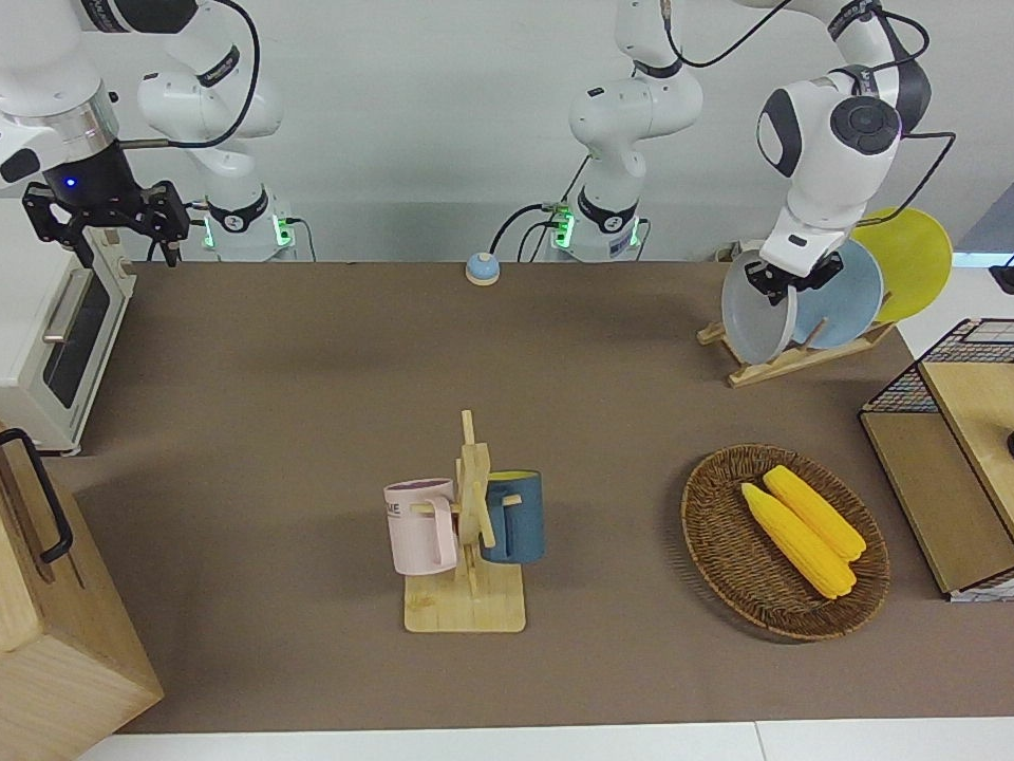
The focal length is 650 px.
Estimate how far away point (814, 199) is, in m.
0.768
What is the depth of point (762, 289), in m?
0.962
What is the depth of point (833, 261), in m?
0.925
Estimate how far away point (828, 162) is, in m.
0.722
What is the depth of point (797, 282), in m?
0.944
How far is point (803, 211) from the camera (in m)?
0.798
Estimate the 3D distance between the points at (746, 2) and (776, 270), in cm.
35.5
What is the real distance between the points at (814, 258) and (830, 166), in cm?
12.5
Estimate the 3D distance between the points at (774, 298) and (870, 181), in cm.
29.3
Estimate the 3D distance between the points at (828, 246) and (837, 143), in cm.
14.6
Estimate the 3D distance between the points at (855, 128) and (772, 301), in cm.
35.0
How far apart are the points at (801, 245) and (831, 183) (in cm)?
9.6
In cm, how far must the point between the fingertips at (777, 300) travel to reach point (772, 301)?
1.7
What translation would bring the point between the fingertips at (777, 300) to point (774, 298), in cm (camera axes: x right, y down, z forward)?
-1.4, -0.1, -1.7
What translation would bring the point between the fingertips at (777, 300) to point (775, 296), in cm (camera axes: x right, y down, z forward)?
-1.6, -0.4, -2.3
